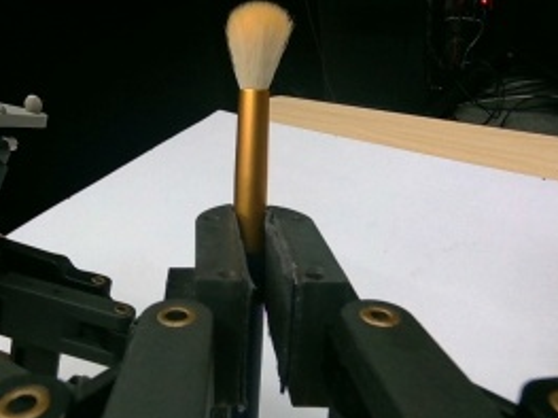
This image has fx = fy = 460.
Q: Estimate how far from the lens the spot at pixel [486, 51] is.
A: The distance between the lens and the spot at pixel [486, 51] is 194.1 centimetres.
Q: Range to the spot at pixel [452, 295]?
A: The estimated depth of the spot at pixel [452, 295] from the camera is 31.1 centimetres.
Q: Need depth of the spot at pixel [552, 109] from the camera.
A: Along the camera's viewing axis, the spot at pixel [552, 109] is 171.3 centimetres out.
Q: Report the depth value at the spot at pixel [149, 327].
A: The distance from the camera to the spot at pixel [149, 327] is 6.7 centimetres.
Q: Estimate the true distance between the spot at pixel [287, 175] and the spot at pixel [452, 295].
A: From the spot at pixel [287, 175] to the spot at pixel [452, 295] it is 20.8 centimetres.
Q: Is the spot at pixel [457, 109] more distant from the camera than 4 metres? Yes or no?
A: No.
